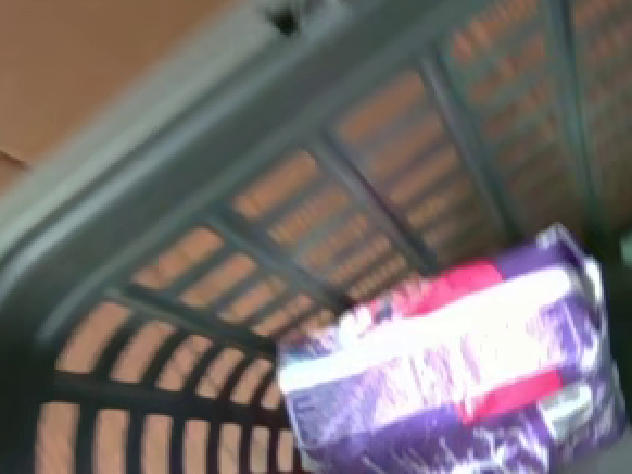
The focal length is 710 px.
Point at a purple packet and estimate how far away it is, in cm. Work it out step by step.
Location: (454, 388)
Edge pixels: (302, 454), (607, 339)
Size in the image = sqrt((607 - 302)^2 + (454 - 339)^2) = 326 px
Actual size ≈ 11.5 cm
Distance = focal length * actual size / size in the image = 710 * 11.5 / 326 = 25.0 cm
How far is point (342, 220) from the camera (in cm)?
22.9
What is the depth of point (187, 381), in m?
0.26
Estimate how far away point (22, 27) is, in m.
0.33
